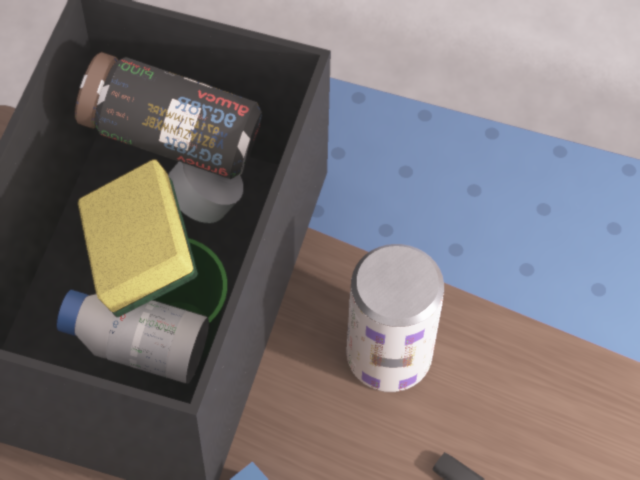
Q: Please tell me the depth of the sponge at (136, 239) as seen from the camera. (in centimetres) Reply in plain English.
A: In this image, the depth of the sponge at (136, 239) is roughly 103.8 centimeters.
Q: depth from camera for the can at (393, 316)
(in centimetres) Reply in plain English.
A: Judging by eye, the can at (393, 316) is 105.6 centimeters from the camera.
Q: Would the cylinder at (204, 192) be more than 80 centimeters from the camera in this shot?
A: Yes.
